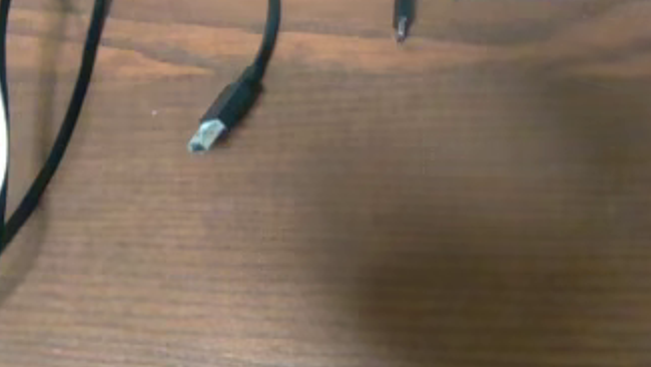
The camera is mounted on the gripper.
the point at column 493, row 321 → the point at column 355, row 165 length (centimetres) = 7.7
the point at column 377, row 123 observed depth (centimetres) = 26.0
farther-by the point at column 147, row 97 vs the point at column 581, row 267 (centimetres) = 3.9
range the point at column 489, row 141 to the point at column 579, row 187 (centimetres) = 3.7
